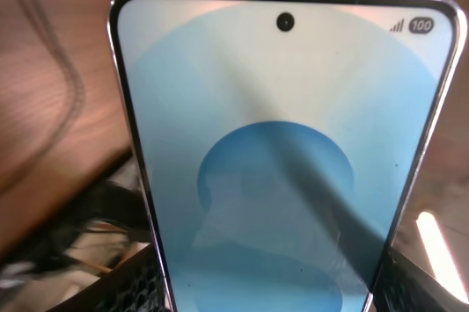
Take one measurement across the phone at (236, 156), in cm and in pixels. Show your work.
Physical span ~ 7.2 cm
Edge pixels: (136, 156), (421, 156)
Span in pixels = 421 - 136 = 285 px
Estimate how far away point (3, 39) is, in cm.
24.5
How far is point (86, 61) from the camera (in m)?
0.348
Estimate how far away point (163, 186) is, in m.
0.075
